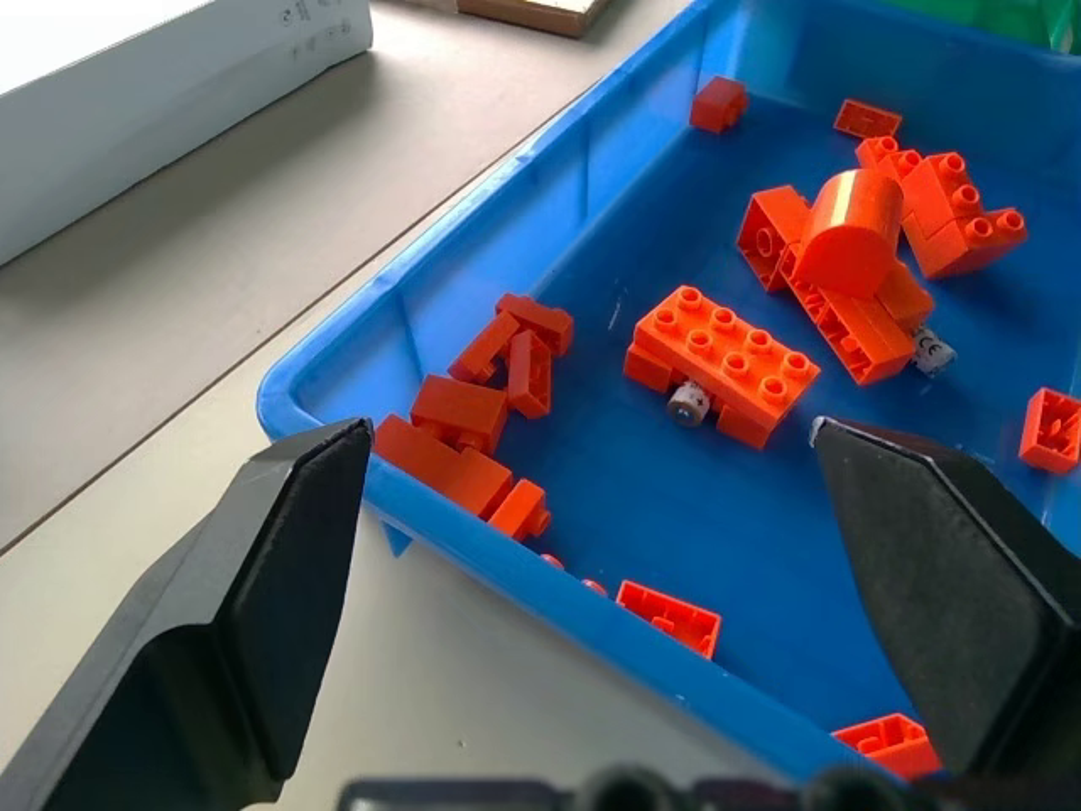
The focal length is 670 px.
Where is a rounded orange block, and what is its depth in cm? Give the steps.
Location: (853, 223)
Endpoints: (809, 218), (895, 241)
Apparent span = √((895 - 809)² + (241 - 218)²) = 89 px
True span ≈ 2.9 cm
Distance = focal length × true span / apparent span = 670 × 2.9 / 89 = 21.8 cm
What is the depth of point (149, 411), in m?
0.231
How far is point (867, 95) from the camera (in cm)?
32.9
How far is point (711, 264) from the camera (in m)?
0.279
